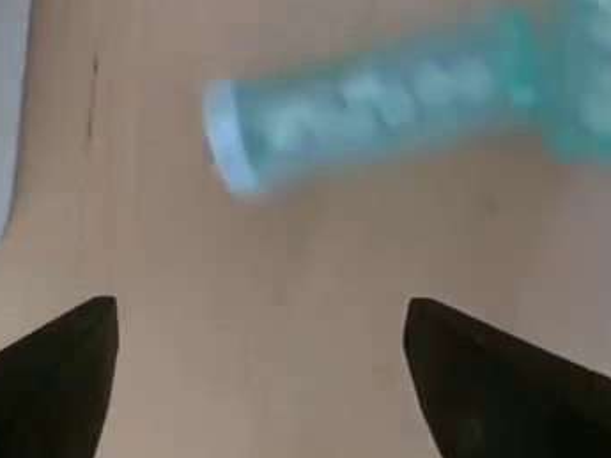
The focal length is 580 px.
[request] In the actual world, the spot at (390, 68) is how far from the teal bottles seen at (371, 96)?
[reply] Somewhere around 0.7 centimeters.
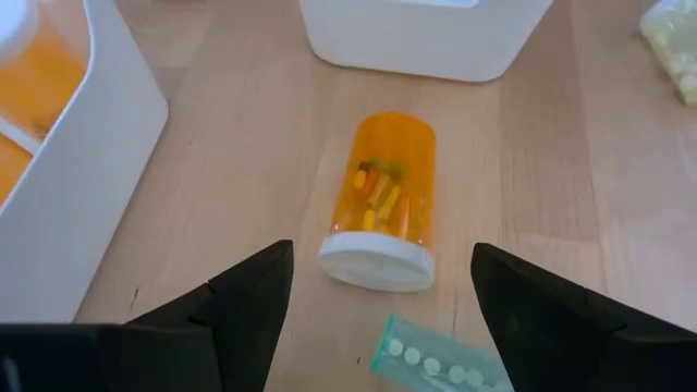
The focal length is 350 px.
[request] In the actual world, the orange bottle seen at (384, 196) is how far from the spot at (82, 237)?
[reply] Somewhere around 12.9 centimeters.
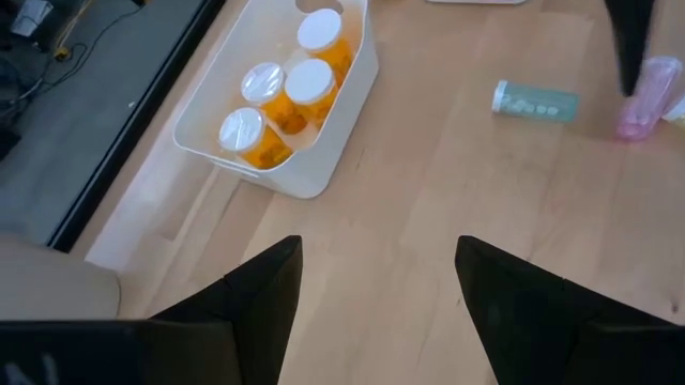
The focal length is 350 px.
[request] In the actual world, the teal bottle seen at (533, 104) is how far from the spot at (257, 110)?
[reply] Somewhere around 24.8 centimeters.
